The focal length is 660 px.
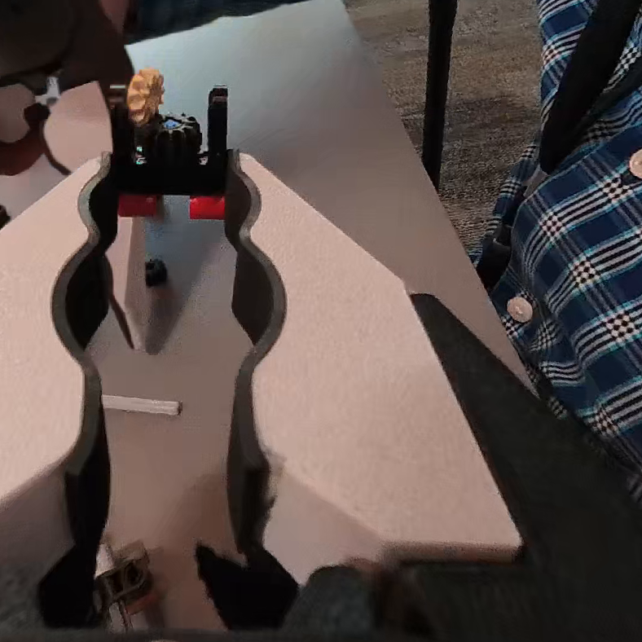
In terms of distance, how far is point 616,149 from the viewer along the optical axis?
0.24m

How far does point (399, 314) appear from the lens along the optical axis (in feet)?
0.32

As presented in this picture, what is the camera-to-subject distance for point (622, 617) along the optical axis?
6.9cm

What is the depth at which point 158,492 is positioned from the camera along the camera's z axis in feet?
0.75

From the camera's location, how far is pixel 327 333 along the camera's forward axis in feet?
0.30

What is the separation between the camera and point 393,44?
1.84 meters
